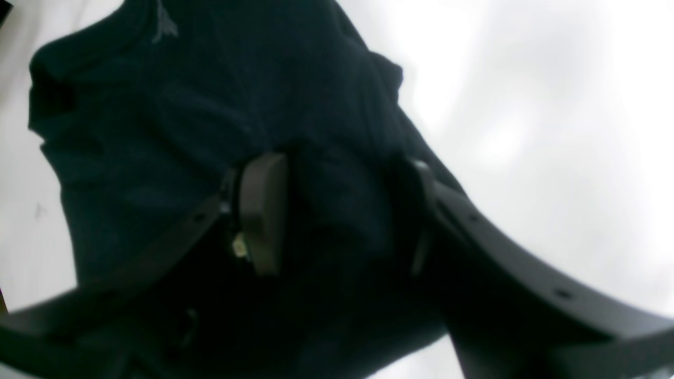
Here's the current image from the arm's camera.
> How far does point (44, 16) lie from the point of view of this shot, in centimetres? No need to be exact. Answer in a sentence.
Seen from the camera, point (44, 16) lies at a depth of 25 cm.
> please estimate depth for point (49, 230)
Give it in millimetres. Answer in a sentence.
Looking through the camera, point (49, 230) is about 227 mm away.
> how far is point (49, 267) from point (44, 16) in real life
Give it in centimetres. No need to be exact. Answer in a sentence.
Taking depth into account, point (44, 16) and point (49, 267) are 22 cm apart.
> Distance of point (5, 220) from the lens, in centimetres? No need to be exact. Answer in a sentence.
Point (5, 220) lies at roughly 24 cm from the camera.
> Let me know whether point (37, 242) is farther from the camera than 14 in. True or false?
false
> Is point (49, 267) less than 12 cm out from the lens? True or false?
false
